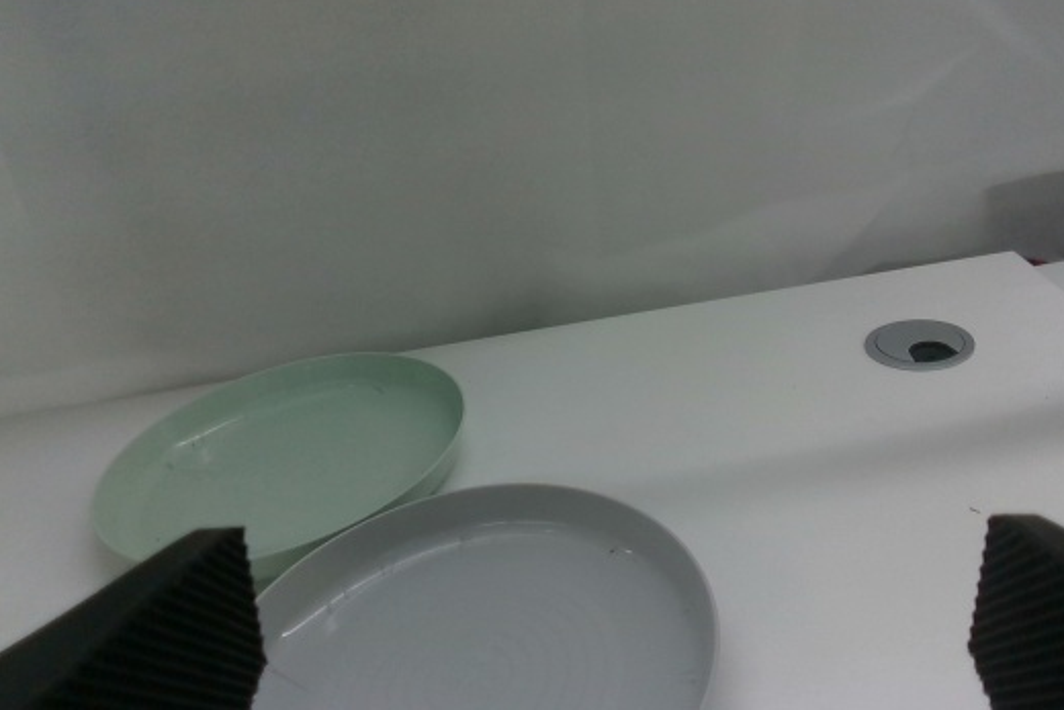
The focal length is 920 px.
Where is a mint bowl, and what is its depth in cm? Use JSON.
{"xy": [279, 455], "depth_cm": 51.3}
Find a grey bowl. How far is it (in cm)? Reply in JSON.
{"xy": [504, 598], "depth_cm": 37.4}
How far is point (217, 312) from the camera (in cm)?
58.9
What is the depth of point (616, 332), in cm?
59.1
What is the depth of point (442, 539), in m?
0.408
